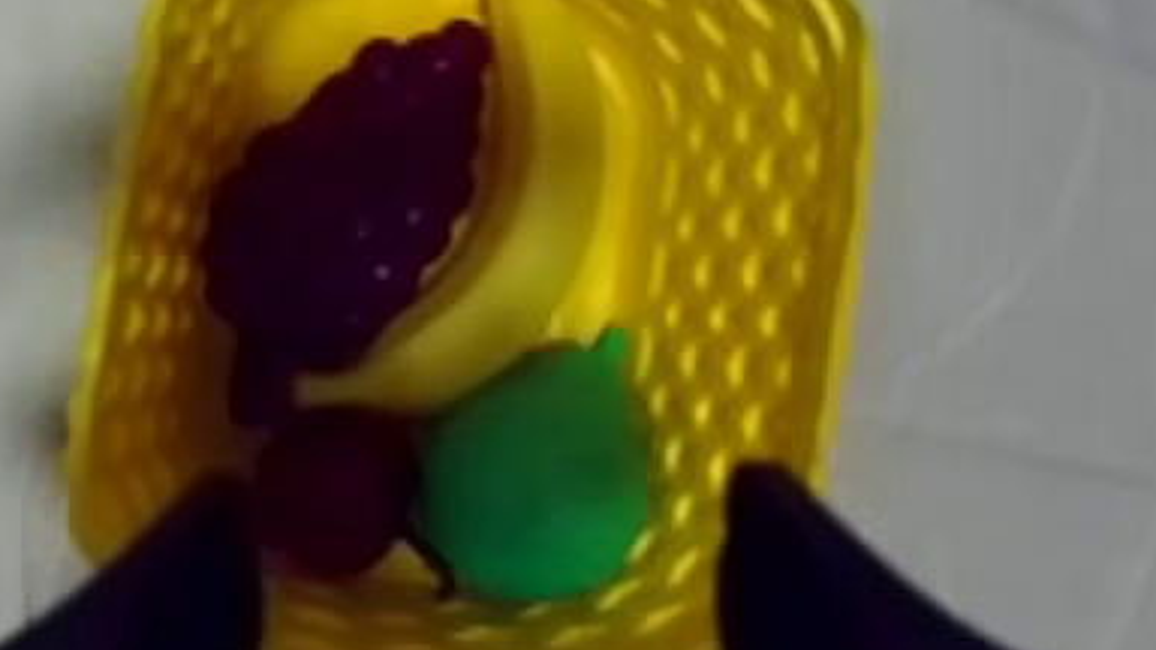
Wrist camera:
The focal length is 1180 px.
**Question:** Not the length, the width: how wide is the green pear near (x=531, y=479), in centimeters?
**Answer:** 6.8 cm, roughly.

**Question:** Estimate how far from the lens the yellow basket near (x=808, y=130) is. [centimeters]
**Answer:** It's about 30.8 cm away.

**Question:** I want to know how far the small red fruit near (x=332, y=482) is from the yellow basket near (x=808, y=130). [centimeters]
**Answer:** 15.7 cm or so.

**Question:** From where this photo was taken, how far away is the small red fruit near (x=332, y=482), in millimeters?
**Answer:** It's about 303 mm away.

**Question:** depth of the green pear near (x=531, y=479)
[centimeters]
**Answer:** Roughly 30.2 cm from the viewpoint.

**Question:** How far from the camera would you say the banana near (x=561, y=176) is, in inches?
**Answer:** Around 13.6 in.

